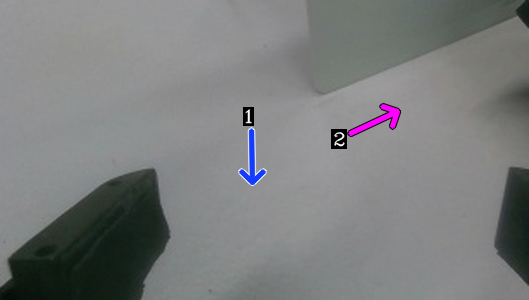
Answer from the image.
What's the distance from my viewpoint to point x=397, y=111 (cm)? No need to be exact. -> Roughly 21cm.
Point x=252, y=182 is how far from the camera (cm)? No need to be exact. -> Roughly 17cm.
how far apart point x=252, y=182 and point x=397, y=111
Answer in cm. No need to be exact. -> Roughly 10cm.
